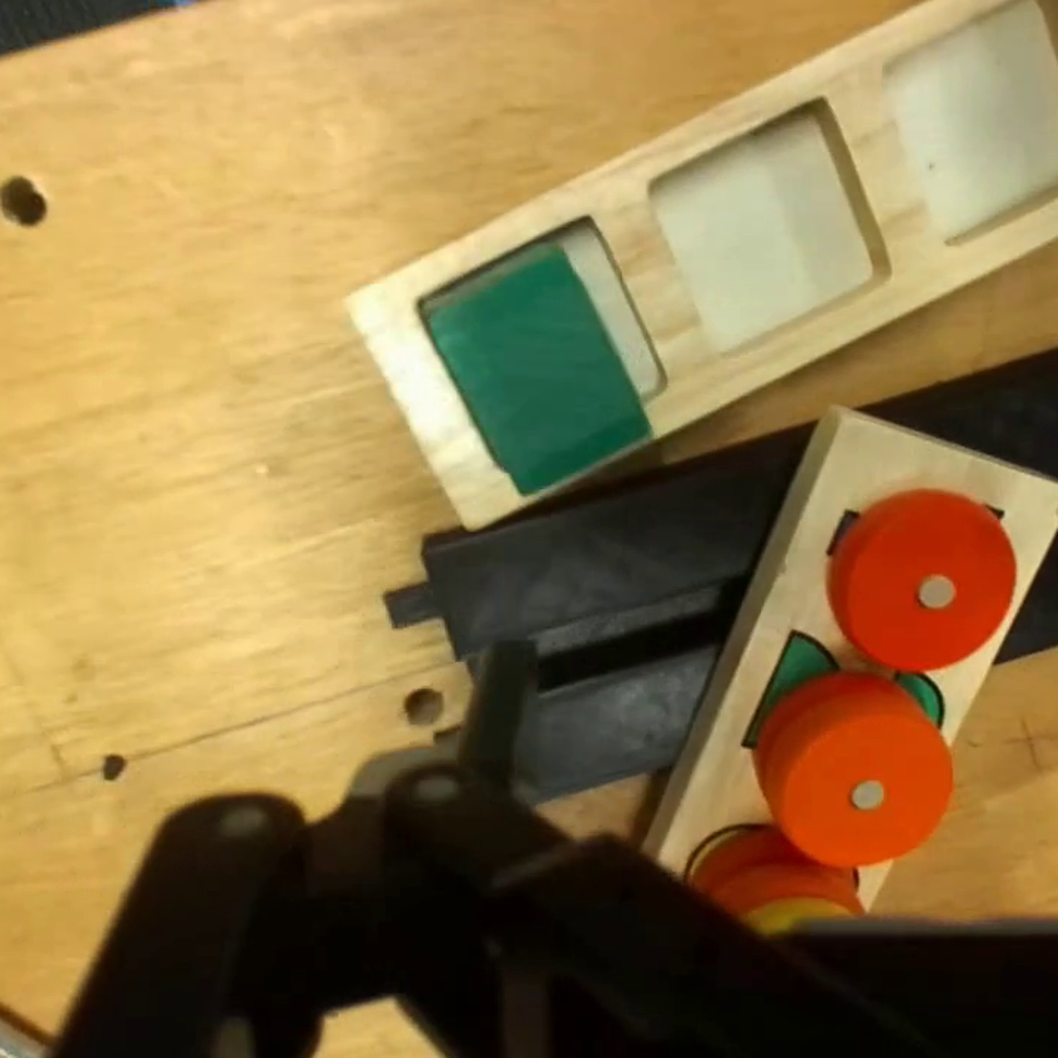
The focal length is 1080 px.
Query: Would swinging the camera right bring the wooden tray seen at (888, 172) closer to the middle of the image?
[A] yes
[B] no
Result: A
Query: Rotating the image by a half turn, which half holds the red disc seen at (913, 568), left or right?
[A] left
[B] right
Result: A
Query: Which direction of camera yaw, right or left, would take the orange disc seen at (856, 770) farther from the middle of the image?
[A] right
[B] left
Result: B
